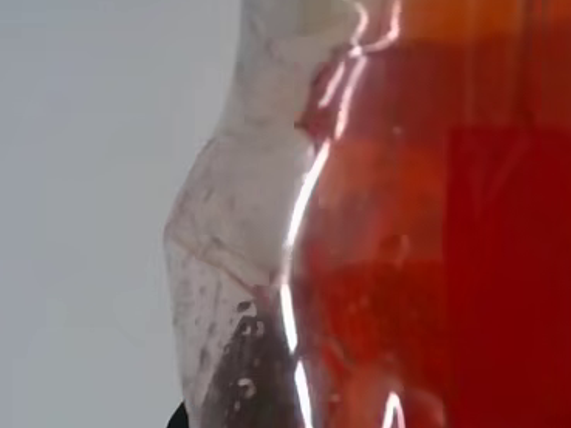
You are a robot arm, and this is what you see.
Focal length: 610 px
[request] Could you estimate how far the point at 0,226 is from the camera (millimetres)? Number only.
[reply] 340
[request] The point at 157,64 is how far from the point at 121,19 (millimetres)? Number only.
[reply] 30
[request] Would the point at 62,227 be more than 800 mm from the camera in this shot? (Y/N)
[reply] N.
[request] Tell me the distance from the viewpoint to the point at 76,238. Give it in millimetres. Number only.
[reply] 336
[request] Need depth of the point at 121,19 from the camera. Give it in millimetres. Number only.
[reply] 325
